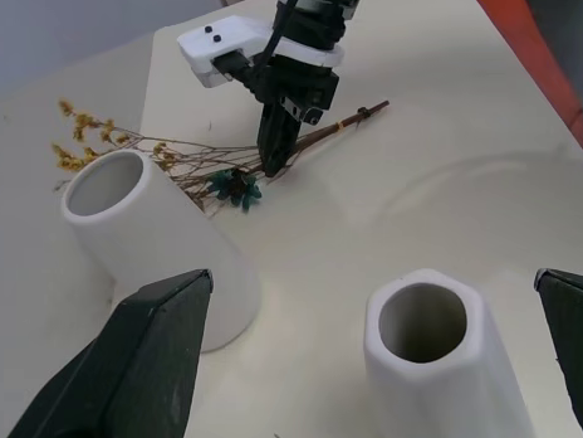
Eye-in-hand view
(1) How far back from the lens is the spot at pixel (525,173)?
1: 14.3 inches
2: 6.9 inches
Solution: 1
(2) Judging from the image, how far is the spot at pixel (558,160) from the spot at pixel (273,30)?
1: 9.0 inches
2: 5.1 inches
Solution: 1
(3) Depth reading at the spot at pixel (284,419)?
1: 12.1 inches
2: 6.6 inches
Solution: 1
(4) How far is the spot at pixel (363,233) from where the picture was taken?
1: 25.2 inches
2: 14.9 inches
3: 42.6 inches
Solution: 2
